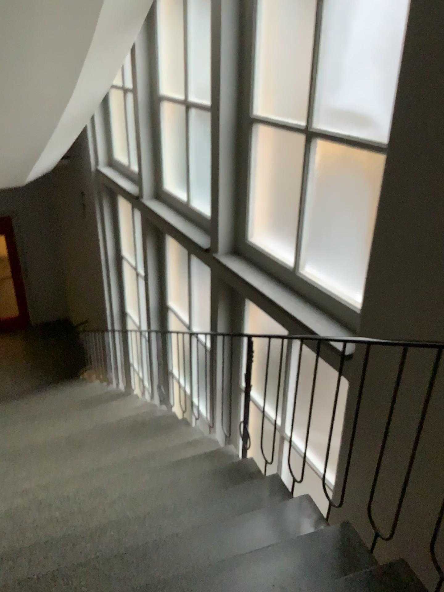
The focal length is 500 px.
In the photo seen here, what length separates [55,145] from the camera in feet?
15.9

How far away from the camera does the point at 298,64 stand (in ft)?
9.64

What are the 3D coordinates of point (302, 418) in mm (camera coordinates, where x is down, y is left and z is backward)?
(602, -382, -2314)

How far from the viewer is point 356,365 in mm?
2350

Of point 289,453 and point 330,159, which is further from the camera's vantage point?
point 330,159

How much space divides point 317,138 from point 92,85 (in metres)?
2.27

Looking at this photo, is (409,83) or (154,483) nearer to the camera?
(409,83)

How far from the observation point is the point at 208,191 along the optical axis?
430cm

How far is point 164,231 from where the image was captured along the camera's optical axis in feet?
15.2

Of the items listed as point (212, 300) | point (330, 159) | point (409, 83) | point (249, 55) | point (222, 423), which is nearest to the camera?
point (409, 83)

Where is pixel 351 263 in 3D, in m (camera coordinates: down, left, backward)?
(-0.14, -0.70, -2.65)

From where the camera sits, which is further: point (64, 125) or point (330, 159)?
point (64, 125)

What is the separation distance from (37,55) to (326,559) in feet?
11.1

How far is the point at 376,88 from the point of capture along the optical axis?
2.24 meters

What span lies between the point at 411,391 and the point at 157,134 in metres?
3.60

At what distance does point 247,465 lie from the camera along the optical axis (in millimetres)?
2994

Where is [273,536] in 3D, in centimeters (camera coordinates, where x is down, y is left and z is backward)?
(101, -21, -204)

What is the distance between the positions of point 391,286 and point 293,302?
928 mm

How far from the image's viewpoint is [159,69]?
14.9 feet

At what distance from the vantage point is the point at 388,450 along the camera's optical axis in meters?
2.27

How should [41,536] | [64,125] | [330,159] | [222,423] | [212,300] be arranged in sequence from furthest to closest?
[64,125]
[212,300]
[222,423]
[330,159]
[41,536]

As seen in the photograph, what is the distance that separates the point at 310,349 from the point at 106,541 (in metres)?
1.25

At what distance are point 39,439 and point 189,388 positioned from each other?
1397mm
